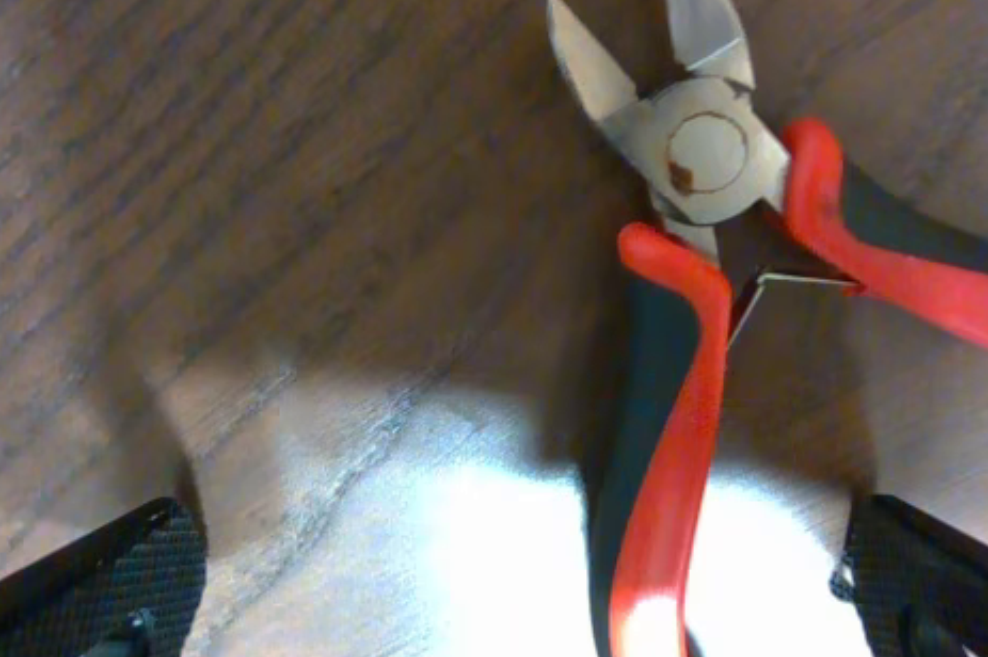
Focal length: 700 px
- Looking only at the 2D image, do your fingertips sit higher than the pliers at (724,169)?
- No.
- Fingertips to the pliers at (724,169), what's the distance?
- About 5.8 cm straight-line.
